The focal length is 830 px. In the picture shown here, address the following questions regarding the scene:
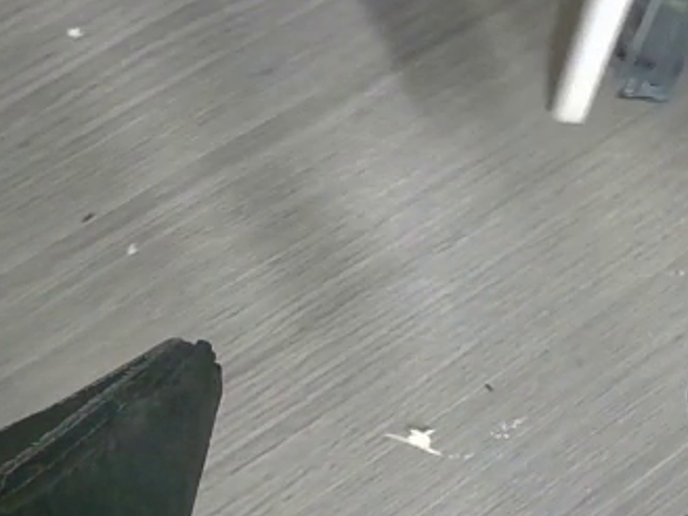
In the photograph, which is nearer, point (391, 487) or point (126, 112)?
point (126, 112)

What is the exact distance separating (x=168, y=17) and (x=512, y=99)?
12.5 centimetres

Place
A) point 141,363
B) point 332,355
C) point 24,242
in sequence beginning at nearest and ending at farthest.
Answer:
point 141,363 → point 24,242 → point 332,355

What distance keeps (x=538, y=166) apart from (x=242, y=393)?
13.9cm

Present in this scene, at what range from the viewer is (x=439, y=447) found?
31.9cm

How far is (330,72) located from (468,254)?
8.4 cm

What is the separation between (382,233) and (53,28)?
128 millimetres

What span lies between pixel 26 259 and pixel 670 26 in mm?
216

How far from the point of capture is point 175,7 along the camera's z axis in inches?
11.26

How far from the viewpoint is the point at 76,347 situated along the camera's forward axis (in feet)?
0.964

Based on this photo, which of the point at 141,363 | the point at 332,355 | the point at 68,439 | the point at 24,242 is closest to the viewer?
the point at 68,439

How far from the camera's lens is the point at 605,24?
0.566 feet

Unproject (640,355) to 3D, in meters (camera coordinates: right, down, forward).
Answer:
(0.123, 0.041, 0.328)

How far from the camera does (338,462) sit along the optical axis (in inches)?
12.31

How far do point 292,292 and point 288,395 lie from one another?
0.124 feet

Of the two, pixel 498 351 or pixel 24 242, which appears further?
pixel 498 351

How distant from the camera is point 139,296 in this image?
0.295 metres

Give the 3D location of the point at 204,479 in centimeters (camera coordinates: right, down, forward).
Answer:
(-4.9, 7.9, 30.6)

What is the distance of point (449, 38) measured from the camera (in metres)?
0.301

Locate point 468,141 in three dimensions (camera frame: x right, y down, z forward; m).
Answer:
(0.047, -0.044, 0.306)

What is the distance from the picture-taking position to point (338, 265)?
0.999 feet

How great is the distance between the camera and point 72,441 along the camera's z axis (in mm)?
102
